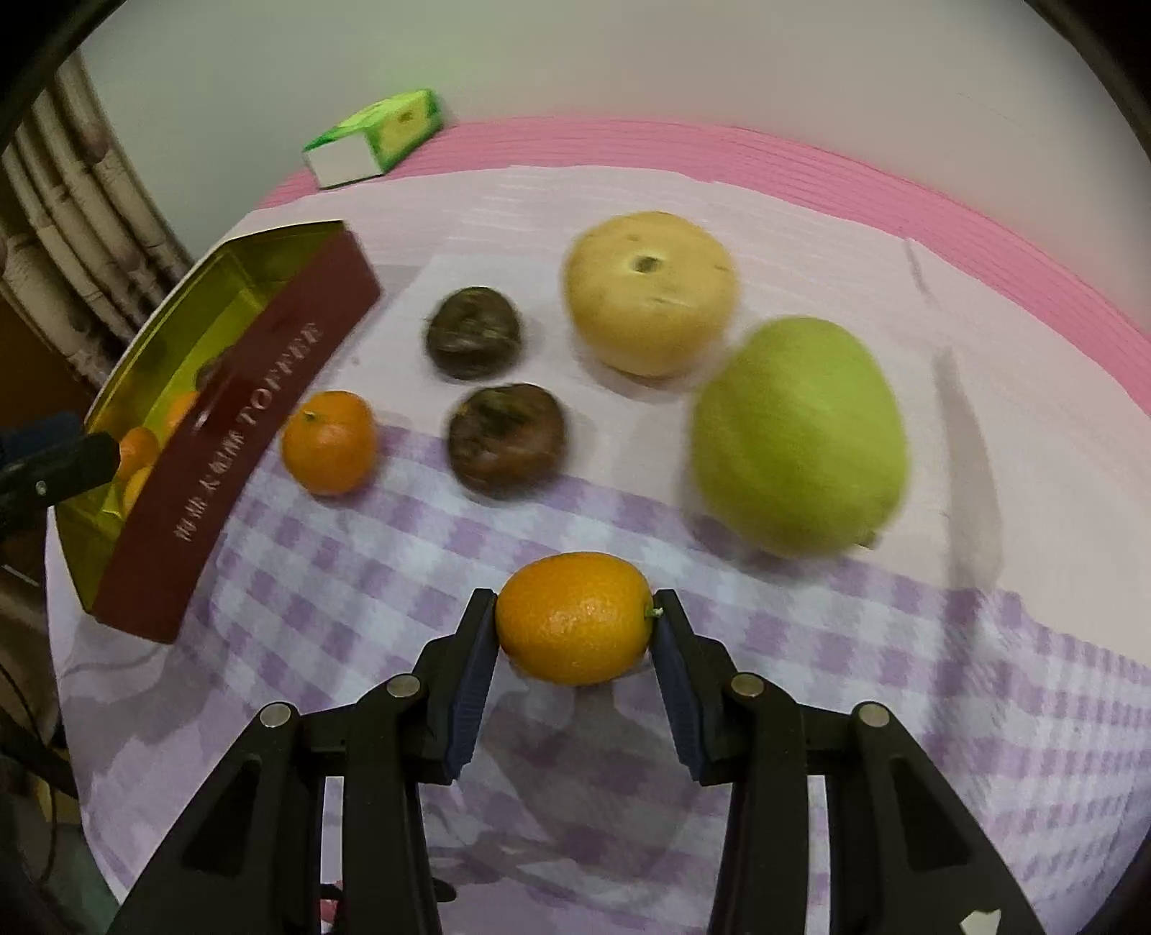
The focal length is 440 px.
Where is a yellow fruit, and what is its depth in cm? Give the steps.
Location: (573, 618)
Edge pixels: (496, 618), (651, 618)
Size in pixels = 651 - 496 = 155 px
Physical size ≈ 3.8 cm
Distance = focal length × physical size / size in pixels = 440 × 3.8 / 155 = 10.8 cm
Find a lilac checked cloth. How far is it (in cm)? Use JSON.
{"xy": [573, 826], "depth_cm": 10.3}
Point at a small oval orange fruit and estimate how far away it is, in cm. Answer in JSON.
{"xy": [329, 446], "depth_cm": 13.8}
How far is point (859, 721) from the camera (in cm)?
6.1
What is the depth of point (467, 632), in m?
0.095
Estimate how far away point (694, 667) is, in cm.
8.1
